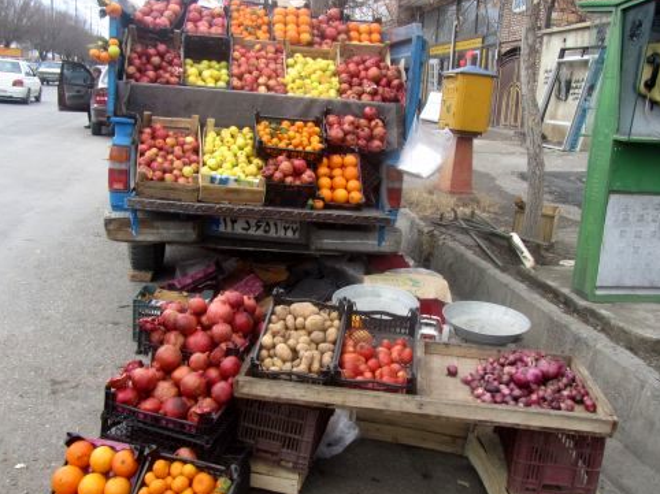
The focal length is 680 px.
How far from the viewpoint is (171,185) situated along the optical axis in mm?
5379

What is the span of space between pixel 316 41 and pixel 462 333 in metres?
4.93

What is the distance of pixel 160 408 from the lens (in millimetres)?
3298

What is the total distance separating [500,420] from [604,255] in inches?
95.9

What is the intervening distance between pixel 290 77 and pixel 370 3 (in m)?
17.6

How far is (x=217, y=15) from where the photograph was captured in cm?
813

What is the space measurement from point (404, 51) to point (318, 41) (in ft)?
5.02

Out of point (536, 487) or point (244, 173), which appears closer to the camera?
point (536, 487)

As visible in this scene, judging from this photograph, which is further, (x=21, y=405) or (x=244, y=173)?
(x=244, y=173)

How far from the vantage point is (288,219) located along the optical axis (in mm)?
5491

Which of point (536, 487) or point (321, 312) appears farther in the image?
point (321, 312)

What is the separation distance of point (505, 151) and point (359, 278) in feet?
37.4

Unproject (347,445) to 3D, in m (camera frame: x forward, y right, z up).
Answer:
(3.93, 0.10, -1.16)

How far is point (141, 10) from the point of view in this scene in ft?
25.0

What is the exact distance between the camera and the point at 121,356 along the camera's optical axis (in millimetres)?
4926

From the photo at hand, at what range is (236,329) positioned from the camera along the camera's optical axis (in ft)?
12.7

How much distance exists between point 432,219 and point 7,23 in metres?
76.4

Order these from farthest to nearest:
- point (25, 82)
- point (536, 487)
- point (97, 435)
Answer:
point (25, 82)
point (97, 435)
point (536, 487)

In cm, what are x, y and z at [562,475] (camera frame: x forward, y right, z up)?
(326, 112, -111)

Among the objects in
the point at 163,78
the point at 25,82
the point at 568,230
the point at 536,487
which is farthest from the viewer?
the point at 25,82

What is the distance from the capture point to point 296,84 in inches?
274

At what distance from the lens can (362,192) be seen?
5868 millimetres

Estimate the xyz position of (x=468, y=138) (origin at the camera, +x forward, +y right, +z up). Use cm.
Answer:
(1028, 209, 163)
